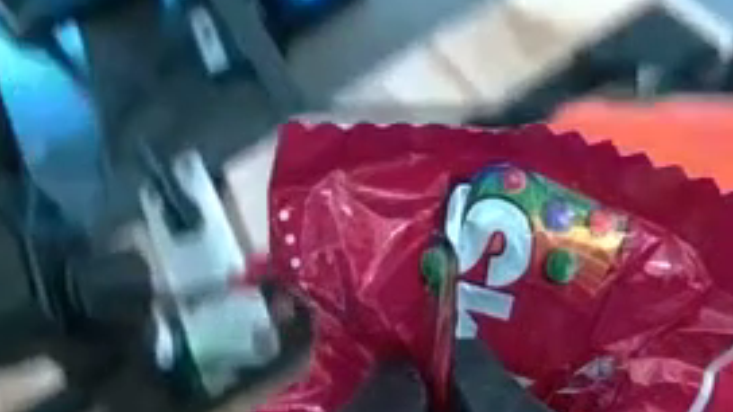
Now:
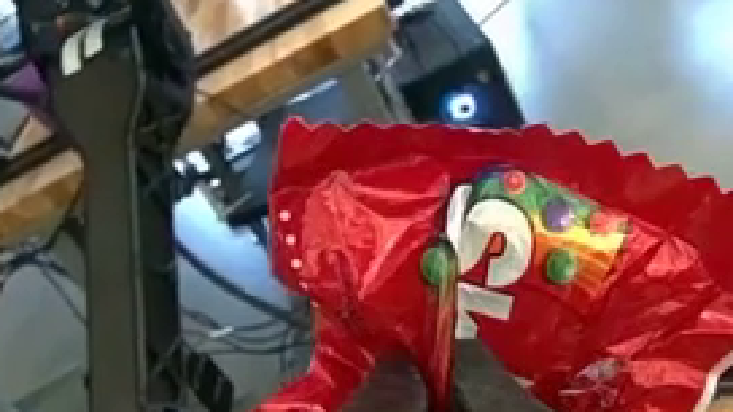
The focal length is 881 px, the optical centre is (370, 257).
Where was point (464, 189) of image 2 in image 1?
moved
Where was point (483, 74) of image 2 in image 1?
out of view
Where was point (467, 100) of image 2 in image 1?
out of view
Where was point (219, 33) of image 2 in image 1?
out of view
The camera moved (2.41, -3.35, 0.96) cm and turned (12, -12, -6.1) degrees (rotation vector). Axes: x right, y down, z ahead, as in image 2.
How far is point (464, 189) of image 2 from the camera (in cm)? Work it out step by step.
Same point in image 1: it moved, so can't triangulate
Estimated depth: about 11.2 cm
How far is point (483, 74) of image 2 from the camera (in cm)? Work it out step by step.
Same point in image 1: out of view, so can't triangulate
Estimated depth: about 203.2 cm
